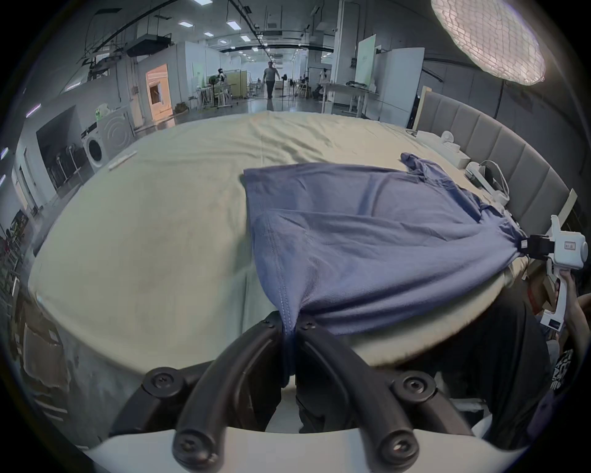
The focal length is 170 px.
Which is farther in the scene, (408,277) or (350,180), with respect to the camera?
(350,180)

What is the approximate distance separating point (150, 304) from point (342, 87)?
3534mm

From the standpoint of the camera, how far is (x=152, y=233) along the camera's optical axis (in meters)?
0.207

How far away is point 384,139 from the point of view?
58.7 cm

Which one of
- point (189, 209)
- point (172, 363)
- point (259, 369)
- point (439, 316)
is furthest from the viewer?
point (189, 209)

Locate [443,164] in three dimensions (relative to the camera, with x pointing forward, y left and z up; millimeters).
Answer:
(518, -616, 306)

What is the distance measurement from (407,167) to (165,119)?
22.820ft

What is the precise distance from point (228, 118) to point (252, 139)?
476 mm

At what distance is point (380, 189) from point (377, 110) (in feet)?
13.194

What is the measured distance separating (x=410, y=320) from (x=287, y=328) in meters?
0.143

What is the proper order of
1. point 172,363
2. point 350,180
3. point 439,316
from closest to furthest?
1. point 172,363
2. point 439,316
3. point 350,180

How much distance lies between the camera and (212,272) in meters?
0.175

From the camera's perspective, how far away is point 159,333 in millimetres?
121

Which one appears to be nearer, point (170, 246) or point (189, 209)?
point (170, 246)

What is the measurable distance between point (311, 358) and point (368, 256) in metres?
0.124

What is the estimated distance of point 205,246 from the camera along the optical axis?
0.646 ft

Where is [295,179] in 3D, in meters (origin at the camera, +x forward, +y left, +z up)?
(0.284, 0.000, 0.097)

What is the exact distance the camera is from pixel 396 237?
0.197 m

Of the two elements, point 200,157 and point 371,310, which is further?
point 200,157

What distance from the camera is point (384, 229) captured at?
0.204 metres

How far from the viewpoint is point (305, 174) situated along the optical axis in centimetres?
29.5

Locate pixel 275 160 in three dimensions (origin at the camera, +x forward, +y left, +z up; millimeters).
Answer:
(354, 43, 166)

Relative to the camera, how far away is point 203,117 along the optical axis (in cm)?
323.4
